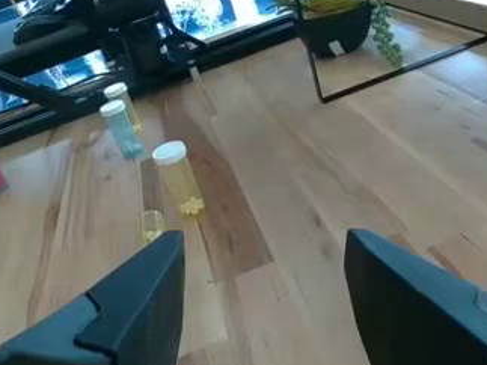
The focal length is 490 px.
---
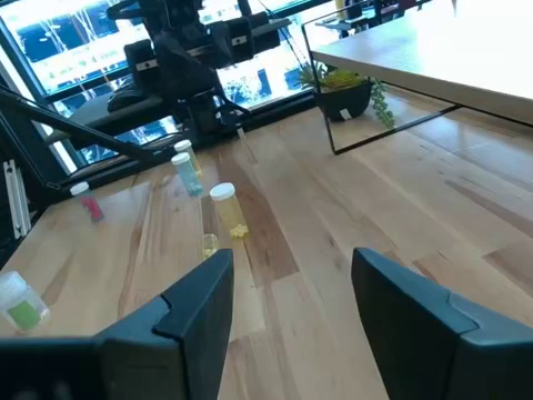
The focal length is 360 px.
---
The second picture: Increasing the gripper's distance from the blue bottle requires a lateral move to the right.
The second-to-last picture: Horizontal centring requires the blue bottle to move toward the right.
